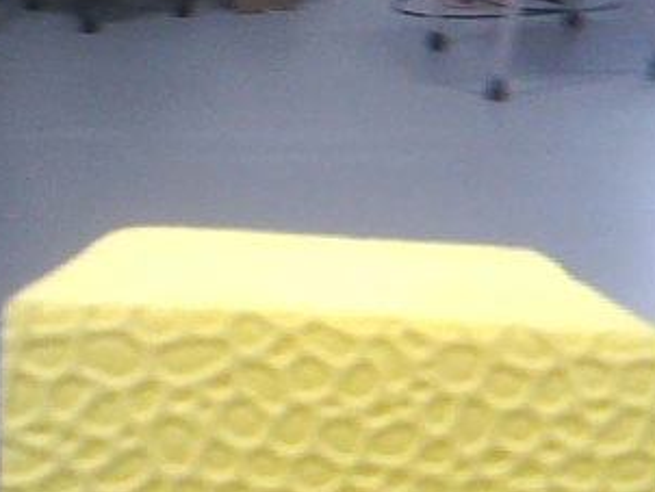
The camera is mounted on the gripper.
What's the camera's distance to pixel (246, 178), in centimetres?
Close to 261.8 cm.
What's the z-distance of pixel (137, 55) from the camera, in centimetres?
Estimated at 341.2 cm.
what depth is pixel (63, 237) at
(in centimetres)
I'd say 239.2 cm.
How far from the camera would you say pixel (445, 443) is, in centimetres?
That's 8.4 cm.
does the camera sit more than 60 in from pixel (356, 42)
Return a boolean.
True
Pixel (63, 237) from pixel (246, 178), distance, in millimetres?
Around 474 mm, point to point.
